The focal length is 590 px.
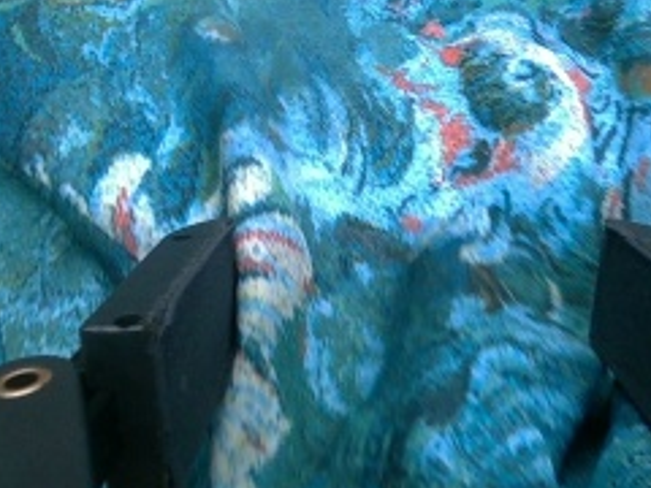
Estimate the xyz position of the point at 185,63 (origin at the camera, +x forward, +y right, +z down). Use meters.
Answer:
(0.141, -0.033, -0.043)

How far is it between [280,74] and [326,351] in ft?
0.238

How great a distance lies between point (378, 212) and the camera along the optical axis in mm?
132

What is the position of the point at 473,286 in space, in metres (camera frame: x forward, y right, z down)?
(0.121, 0.031, 0.009)

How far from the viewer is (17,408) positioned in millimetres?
63

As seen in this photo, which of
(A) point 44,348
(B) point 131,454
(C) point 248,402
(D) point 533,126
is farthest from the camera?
(D) point 533,126

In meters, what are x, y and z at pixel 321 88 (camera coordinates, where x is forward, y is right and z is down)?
(0.149, -0.001, -0.040)

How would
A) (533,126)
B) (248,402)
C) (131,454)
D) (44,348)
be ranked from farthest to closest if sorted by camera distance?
(533,126), (44,348), (248,402), (131,454)

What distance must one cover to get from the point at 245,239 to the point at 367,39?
8.0 centimetres

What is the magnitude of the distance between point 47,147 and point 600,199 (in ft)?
0.407

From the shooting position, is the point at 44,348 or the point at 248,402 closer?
the point at 248,402

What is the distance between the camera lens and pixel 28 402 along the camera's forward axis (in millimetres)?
64

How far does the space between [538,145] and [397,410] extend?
79mm

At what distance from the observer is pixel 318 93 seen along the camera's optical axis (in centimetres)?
14.8

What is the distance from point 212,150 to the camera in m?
0.131

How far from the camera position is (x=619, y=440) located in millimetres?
87

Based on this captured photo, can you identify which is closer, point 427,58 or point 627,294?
point 627,294

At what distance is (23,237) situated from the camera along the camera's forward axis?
13.0 cm

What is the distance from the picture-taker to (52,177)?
4.99 inches

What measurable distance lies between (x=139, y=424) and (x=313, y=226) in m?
0.064

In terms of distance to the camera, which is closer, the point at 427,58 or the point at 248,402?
the point at 248,402

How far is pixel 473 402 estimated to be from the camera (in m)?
0.095

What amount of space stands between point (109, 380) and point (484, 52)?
0.133 m
